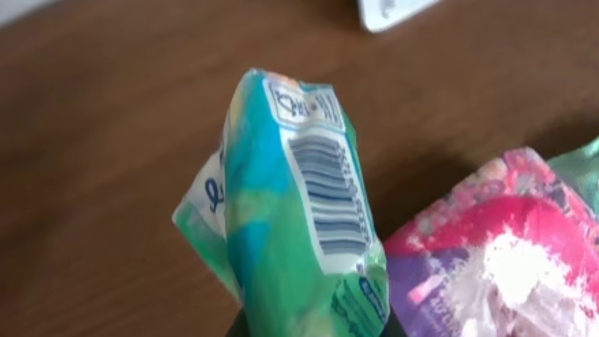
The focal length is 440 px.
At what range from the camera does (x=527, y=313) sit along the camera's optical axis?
19.9cm

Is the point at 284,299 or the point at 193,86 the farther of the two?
the point at 193,86

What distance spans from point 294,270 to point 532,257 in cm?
17.9

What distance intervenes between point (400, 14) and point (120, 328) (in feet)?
0.906

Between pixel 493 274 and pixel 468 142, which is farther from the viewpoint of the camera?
pixel 468 142

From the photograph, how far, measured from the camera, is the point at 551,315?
198 mm

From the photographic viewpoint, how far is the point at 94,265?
0.300 m

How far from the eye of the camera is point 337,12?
316mm

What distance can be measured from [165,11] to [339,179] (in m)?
0.303

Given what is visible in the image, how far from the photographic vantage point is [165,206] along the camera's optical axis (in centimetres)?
30.2

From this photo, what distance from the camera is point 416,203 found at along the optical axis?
27.9 cm

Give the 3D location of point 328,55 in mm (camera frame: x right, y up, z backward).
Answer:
(20, 80, -310)

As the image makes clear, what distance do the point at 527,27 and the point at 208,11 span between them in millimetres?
229

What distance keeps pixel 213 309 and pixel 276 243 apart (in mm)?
229

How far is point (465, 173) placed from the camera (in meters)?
0.279

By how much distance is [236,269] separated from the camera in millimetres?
77

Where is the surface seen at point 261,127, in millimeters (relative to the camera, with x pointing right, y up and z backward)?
(-7, 7, -80)

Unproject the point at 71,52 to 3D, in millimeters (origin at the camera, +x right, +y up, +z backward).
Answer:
(-171, 87, -338)

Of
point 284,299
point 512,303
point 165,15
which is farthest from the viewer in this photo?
point 165,15

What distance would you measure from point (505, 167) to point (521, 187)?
0.013 m

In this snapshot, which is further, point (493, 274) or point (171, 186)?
point (171, 186)

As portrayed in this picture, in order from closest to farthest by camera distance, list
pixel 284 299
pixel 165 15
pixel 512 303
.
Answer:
pixel 284 299 < pixel 512 303 < pixel 165 15

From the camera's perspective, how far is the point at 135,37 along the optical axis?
0.333m
